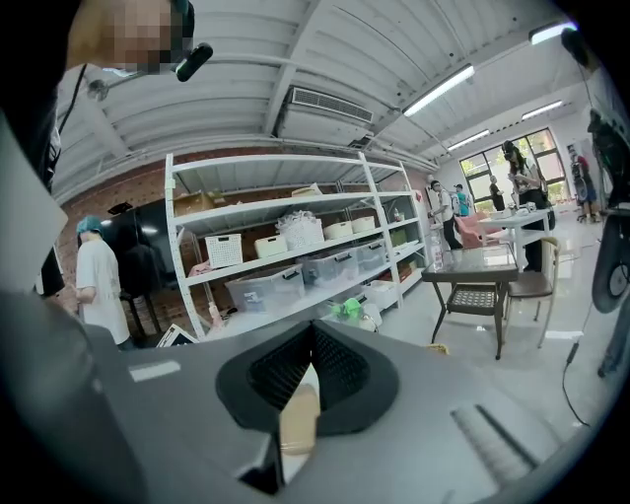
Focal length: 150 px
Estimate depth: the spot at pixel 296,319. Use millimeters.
1334 millimeters.
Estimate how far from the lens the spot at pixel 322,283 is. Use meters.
1.351 meters.
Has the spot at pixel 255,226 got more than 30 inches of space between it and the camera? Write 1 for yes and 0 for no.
1
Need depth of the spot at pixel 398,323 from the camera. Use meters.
1.364 meters.
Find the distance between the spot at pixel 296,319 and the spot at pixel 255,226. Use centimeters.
107.9 centimeters.
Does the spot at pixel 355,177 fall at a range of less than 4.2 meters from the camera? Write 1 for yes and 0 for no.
1
